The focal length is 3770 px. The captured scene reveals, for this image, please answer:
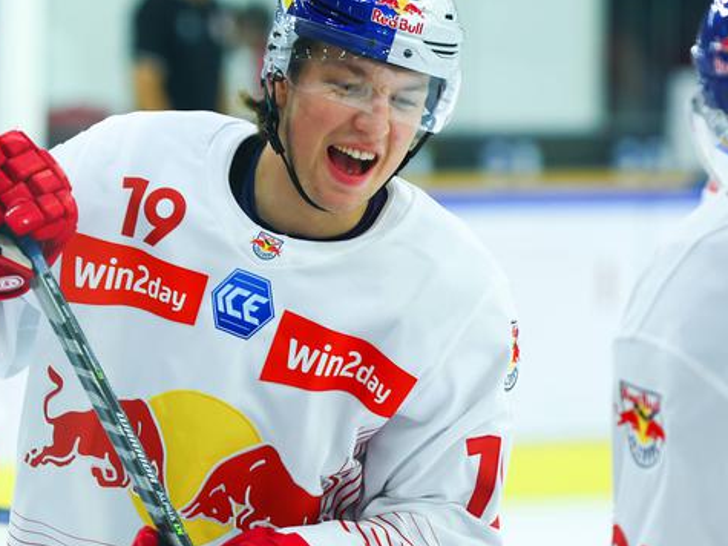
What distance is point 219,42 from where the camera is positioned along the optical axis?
12261 mm

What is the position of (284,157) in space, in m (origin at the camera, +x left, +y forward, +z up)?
(0.09, 4.31, 0.13)

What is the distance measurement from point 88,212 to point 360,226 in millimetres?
319

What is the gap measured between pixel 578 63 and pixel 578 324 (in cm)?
661

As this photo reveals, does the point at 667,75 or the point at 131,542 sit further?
the point at 667,75

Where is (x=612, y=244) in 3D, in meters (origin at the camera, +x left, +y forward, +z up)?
(-0.74, 11.30, 0.08)

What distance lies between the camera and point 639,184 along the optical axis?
11983 millimetres

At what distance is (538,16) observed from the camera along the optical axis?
58.0 ft

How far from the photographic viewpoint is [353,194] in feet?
13.7

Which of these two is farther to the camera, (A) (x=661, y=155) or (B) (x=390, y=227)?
(A) (x=661, y=155)

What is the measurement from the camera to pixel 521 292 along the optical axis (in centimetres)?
1099

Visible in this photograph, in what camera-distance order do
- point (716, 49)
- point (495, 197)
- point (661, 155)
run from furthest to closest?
point (661, 155), point (495, 197), point (716, 49)

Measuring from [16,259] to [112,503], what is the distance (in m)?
0.44

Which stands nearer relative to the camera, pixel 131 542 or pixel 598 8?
pixel 131 542

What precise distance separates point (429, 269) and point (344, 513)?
14.5 inches

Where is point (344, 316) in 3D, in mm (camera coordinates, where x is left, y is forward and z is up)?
(22, 4231, -49)

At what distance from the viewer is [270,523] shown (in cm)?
434

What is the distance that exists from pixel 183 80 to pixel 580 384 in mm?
1892

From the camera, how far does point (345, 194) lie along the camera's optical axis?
4.17 meters

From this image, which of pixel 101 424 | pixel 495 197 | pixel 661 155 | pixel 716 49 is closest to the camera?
pixel 716 49

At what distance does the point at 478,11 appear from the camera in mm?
17506

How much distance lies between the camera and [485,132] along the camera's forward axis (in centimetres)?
1716

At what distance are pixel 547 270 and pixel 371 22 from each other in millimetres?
7006
